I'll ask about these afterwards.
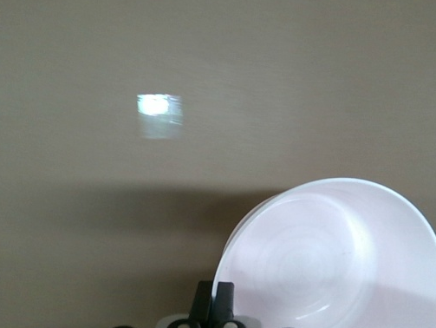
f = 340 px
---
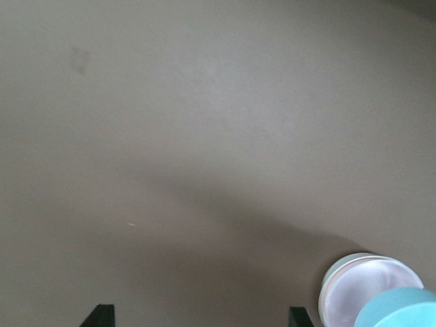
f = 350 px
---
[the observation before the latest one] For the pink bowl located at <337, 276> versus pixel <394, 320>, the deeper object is the pink bowl located at <337, 276>.
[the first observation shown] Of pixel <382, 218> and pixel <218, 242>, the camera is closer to pixel <382, 218>.
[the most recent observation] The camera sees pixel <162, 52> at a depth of 43 cm.
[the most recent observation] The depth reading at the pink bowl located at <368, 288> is 41 cm.
